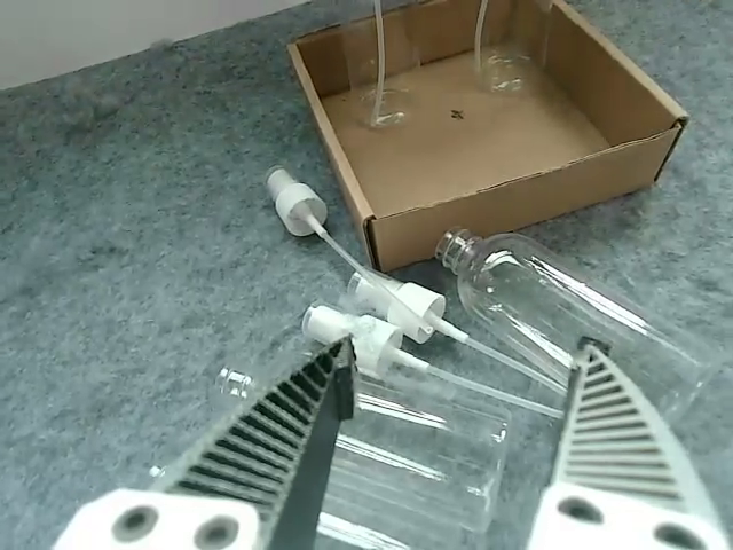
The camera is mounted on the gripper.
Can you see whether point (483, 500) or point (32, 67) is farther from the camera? Point (32, 67)
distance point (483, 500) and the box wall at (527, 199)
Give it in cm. 12.9 cm
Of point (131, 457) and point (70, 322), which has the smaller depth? Point (131, 457)
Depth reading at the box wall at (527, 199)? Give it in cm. 23.7 cm
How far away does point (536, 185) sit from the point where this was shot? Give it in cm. 22.9 cm
